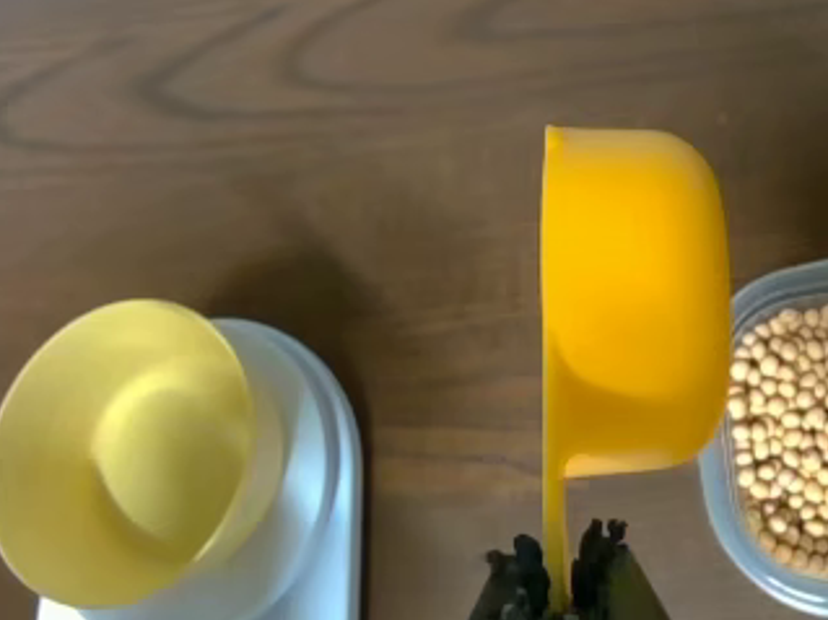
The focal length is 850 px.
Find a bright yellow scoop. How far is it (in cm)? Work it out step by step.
Position in the image: (637, 281)
Endpoints: (543, 368), (728, 368)
Size in pixels = 728 − 543 = 185 px
Real size ≈ 2.3 cm
Depth = focal length × real size ÷ size in pixels = 850 × 2.3 ÷ 185 = 10.6 cm
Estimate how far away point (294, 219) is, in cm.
43.7
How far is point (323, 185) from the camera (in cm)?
43.9
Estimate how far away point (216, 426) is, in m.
0.364
